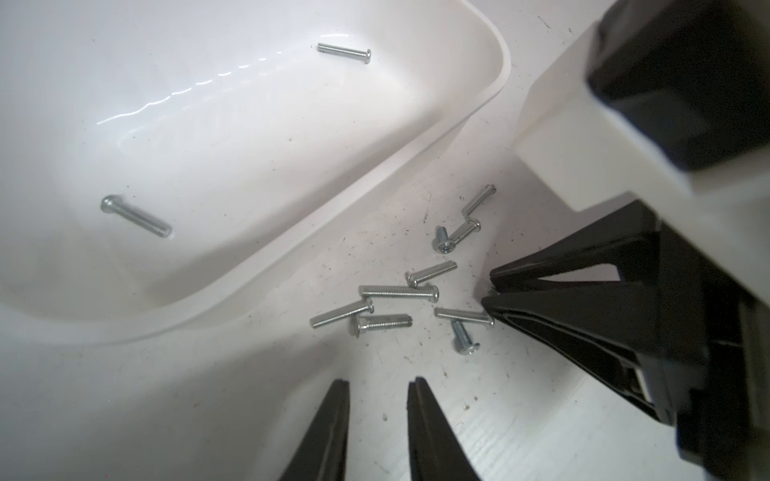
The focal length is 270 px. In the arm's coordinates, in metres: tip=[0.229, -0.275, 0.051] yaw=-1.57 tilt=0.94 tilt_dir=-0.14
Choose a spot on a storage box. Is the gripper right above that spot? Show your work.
Storage box: pixel (250, 145)
Going straight down, the gripper lands at: (364, 385)
Offset right in the image ≈ -0.077 m
Offset up in the image ≈ 0.129 m
Image right, in the arm's axes = (cos(yaw), sin(yaw)) = (cos(-1.57), sin(-1.57)) = (0.001, -1.000)
Image up, in the arm's axes = (-sin(yaw), cos(yaw)) = (1.000, 0.001)
Move = offset right × image right + offset up × image up = -0.077 × (0.001, -1.000) + 0.129 × (1.000, 0.001) = (0.129, 0.077) m
Goal = tip + move = (0.229, -0.275) + (0.129, 0.077) = (0.358, -0.198) m
Distance to move = √(0.129² + 0.077²) = 0.150 m
Lined up (within 0.02 m)? 0.150 ≥ 0.02, so no
